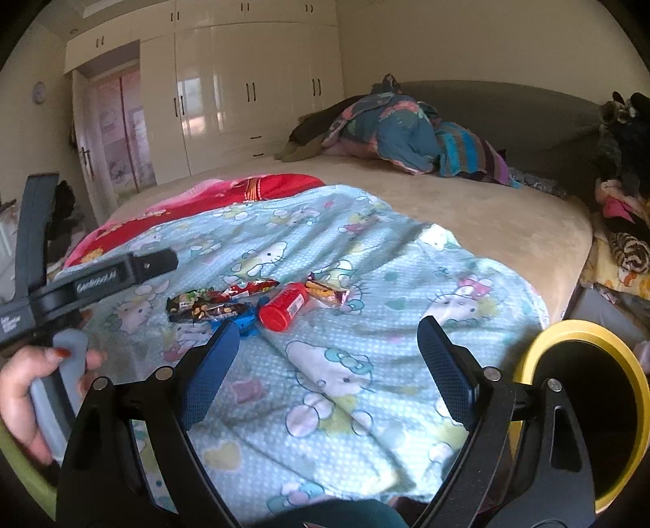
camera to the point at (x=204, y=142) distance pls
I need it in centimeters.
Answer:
226.2 centimeters
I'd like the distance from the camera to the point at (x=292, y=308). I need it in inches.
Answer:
10.9 inches
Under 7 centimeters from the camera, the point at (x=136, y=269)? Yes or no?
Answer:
no
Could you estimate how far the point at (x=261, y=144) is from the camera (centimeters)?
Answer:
258.4 centimeters
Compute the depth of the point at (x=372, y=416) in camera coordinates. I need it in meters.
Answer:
0.173 meters
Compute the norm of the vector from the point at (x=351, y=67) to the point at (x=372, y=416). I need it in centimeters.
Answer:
333.0 centimeters
